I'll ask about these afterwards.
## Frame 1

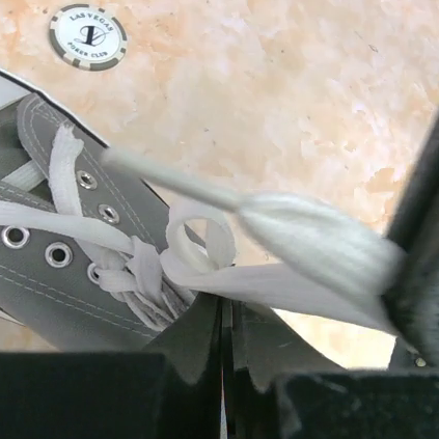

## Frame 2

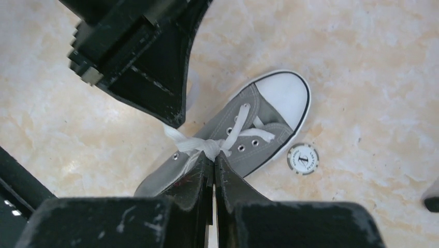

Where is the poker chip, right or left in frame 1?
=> left
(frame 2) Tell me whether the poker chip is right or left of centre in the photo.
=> right
